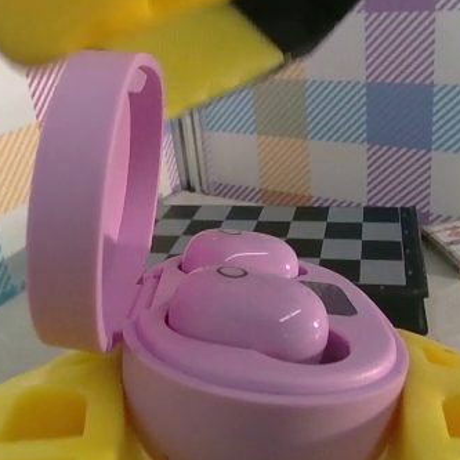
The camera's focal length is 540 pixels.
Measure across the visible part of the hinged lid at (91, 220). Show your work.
Physical size ≈ 3.6 cm
Edges: (79, 349), (107, 52)
Size in pixels = √((107 - 79)² + (349 - 52)²) = 298 px
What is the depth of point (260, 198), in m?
0.87
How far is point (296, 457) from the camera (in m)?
0.06
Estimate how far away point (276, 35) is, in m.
0.16
